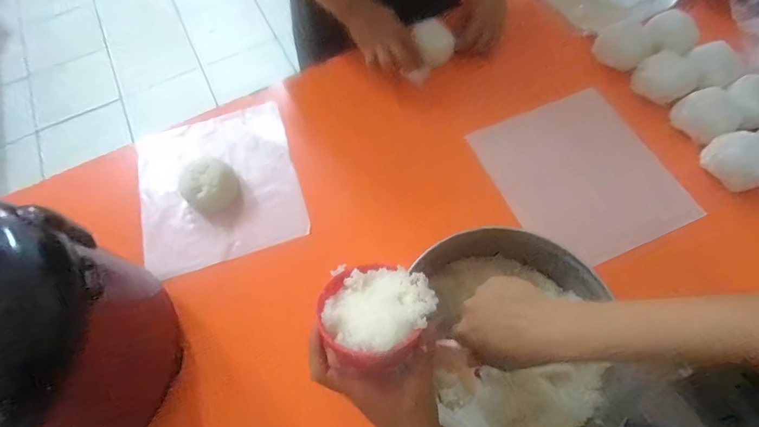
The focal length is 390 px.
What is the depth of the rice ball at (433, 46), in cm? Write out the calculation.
Endpoints: (424, 19), (444, 64)
Physical size ≈ 8.4 cm
Size in pixels = sqrt((444 - 424)^2 + (64 - 19)^2) = 49 px
Depth = focal length * physical size / size in pixels = 390 * 8.4 / 49 = 66.9 cm
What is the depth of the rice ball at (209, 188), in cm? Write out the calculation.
Endpoints: (178, 185), (240, 185)
Physical size ≈ 9.5 cm
Size in pixels = 240 - 178 = 62 px
Depth = focal length * physical size / size in pixels = 390 * 9.5 / 62 = 59.8 cm
